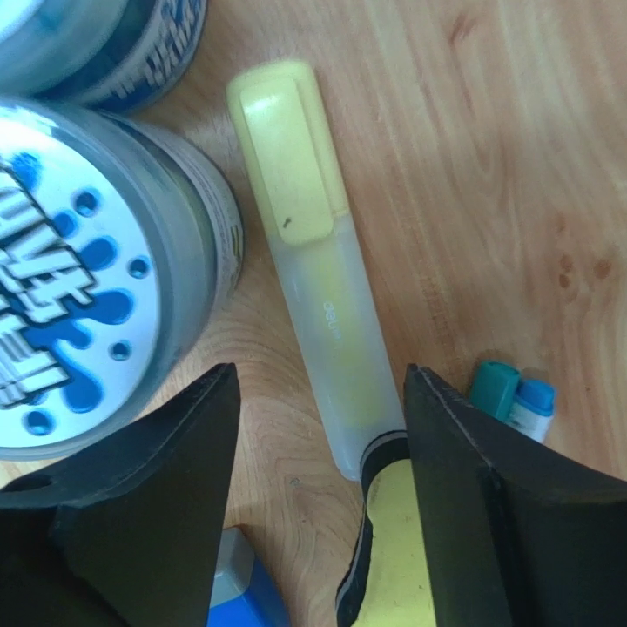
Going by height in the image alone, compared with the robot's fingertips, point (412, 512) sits lower.
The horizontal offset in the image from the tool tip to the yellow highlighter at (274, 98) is 1.2 cm to the left.
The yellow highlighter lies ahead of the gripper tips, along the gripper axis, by 5.0 cm.
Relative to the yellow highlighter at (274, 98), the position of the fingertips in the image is lower.
